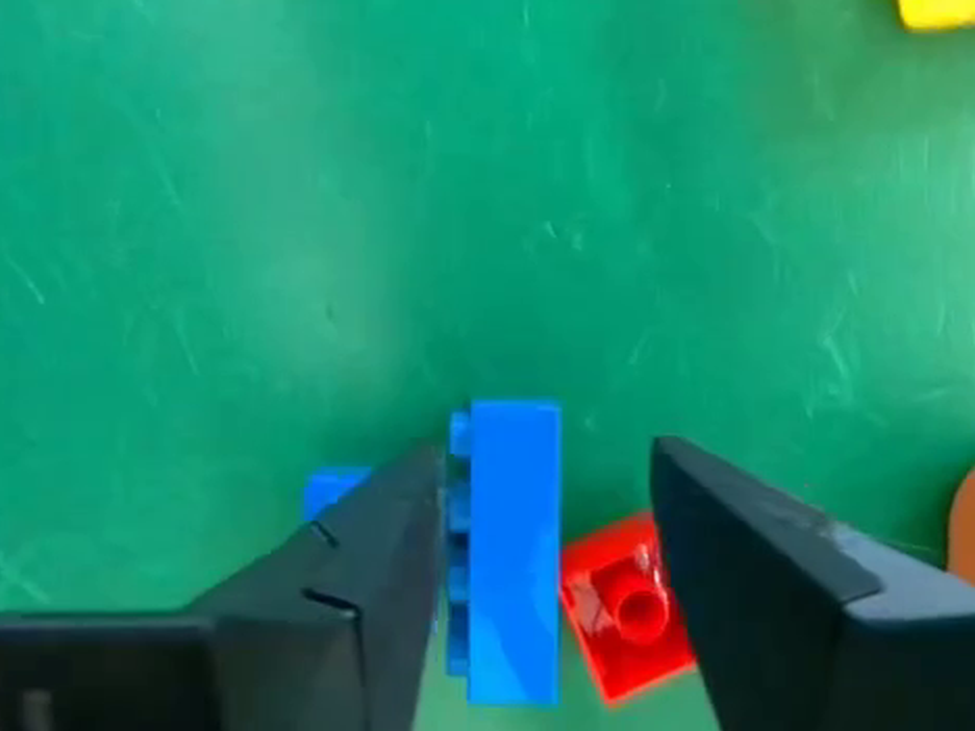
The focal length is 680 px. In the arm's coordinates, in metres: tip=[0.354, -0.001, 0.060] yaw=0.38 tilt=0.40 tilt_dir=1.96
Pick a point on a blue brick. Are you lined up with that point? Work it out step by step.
Blue brick: at (505, 555)
Spot straight below the gripper: (560, 471)
Offset right in the image ≈ -0.010 m
Offset up in the image ≈ -0.014 m
Image right, in the arm's axes = (cos(yaw), sin(yaw)) = (cos(0.38), sin(0.38)) = (0.929, 0.371)
Image up, in the arm's axes = (-sin(yaw), cos(yaw)) = (-0.371, 0.929)
Move = offset right × image right + offset up × image up = -0.010 × (0.929, 0.371) + (-0.014) × (-0.371, 0.929) = (-0.004, -0.017) m
Goal = tip + move = (0.354, -0.001) + (-0.004, -0.017) = (0.350, -0.018) m
Distance to move = √((-0.004)² + (-0.017)²) = 0.017 m
Lined up (within 0.02 m)? 0.017 < 0.02, so yes
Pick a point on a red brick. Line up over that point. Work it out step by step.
Red brick: at (626, 605)
Spot straight below the gripper: (560, 471)
Offset right in the image ≈ 0.019 m
Offset up in the image ≈ -0.037 m
Image right, in the arm's axes = (cos(yaw), sin(yaw)) = (cos(0.38), sin(0.38)) = (0.929, 0.371)
Image up, in the arm's axes = (-sin(yaw), cos(yaw)) = (-0.371, 0.929)
Move = offset right × image right + offset up × image up = 0.019 × (0.929, 0.371) + (-0.037) × (-0.371, 0.929) = (0.031, -0.027) m
Goal = tip + move = (0.354, -0.001) + (0.031, -0.027) = (0.385, -0.028) m
Distance to move = √(0.031² + (-0.027)²) = 0.041 m
Lined up to begin with (within 0.02 m)? 0.041 ≥ 0.02, so no
